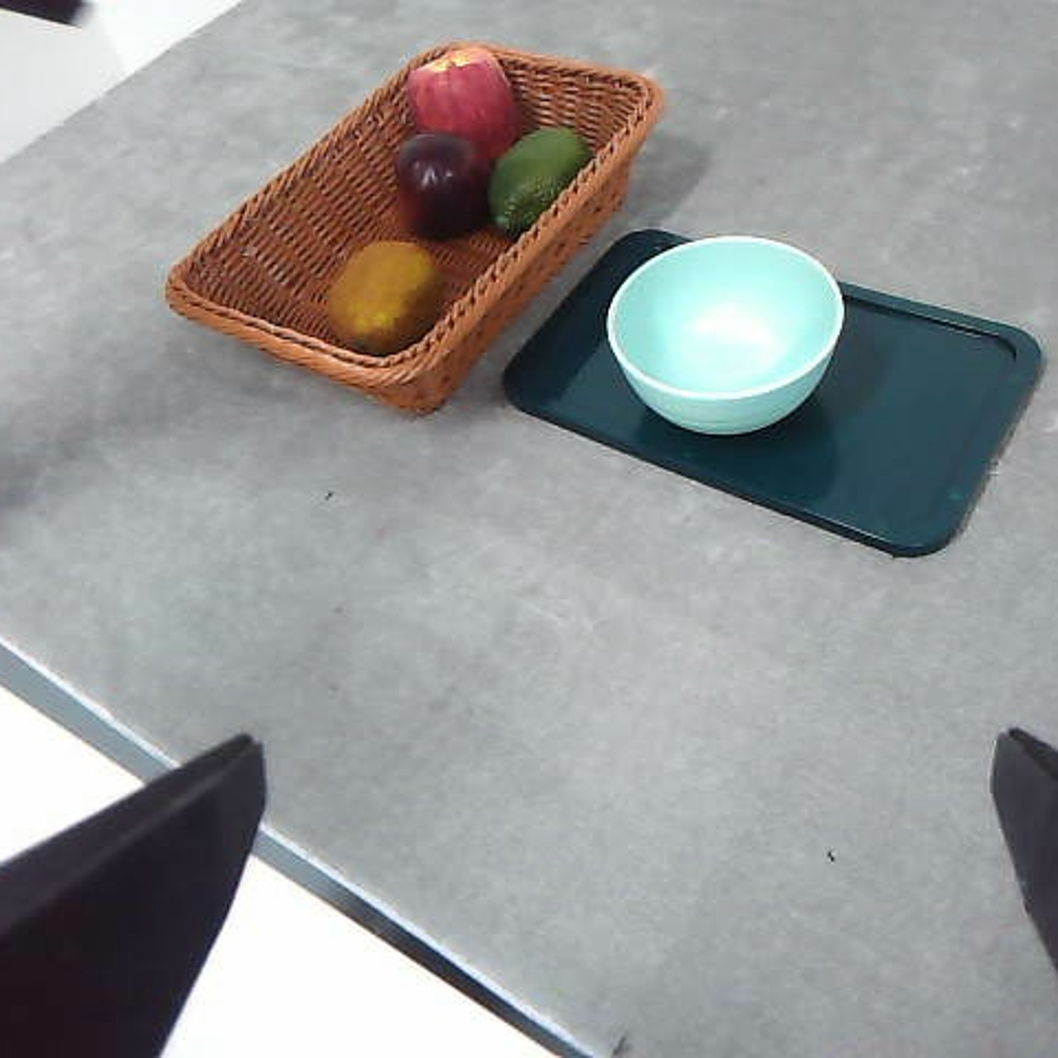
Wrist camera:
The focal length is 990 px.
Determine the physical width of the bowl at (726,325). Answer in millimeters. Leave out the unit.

116

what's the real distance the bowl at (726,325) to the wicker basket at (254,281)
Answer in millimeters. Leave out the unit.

295

